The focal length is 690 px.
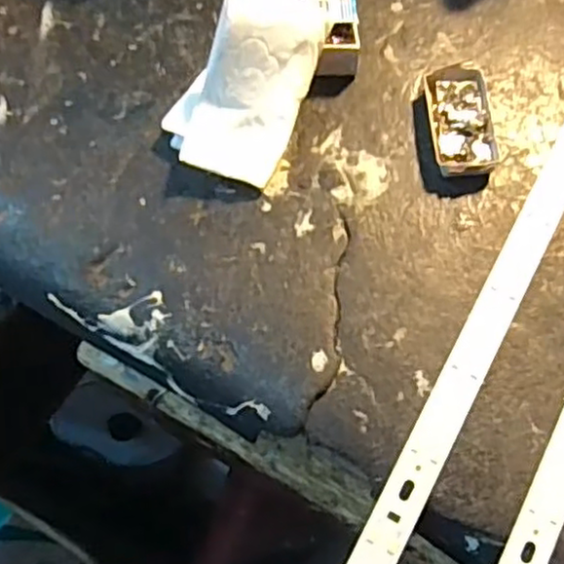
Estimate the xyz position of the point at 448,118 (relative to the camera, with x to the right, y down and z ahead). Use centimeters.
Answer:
(7.2, -6.9, 28.3)

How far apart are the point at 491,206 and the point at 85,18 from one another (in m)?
0.201

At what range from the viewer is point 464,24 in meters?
0.310

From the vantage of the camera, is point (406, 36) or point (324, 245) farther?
point (406, 36)

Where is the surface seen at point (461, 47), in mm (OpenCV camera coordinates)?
(83, -107, 306)

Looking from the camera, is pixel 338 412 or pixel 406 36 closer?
pixel 338 412

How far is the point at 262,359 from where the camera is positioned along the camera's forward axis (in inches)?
10.33

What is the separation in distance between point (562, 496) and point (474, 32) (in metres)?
0.205

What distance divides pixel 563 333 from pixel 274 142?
0.138 m

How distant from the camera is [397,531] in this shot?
0.239 meters

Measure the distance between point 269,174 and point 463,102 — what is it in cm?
8.8

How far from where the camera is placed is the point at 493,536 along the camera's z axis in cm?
23.5

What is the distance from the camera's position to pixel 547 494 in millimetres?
235

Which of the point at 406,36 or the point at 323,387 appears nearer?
the point at 323,387

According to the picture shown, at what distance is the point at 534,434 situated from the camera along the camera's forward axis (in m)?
0.243

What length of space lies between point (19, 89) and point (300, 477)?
0.688ft

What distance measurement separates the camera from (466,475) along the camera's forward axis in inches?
9.50

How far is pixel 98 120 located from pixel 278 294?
112mm

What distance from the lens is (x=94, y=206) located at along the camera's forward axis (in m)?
0.292

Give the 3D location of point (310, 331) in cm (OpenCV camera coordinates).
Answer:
(1.3, 1.8, 26.2)

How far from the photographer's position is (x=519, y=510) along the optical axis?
23.5cm
